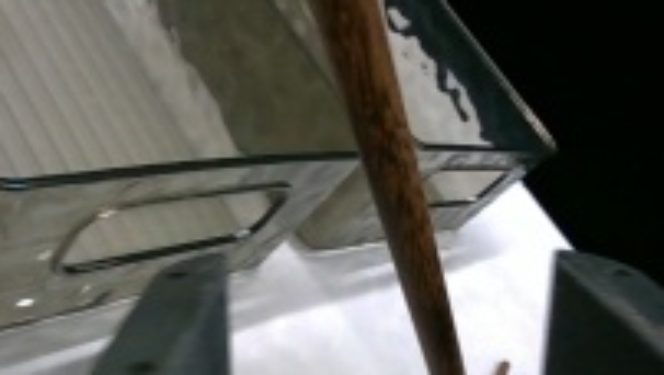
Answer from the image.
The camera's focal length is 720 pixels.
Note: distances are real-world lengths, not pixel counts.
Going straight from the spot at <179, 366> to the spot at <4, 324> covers 6 in.
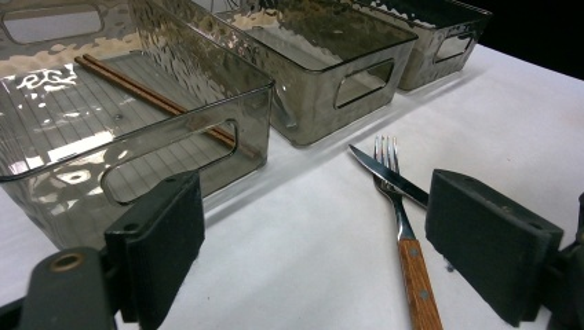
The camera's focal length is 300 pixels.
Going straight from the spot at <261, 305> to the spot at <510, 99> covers 16 in.
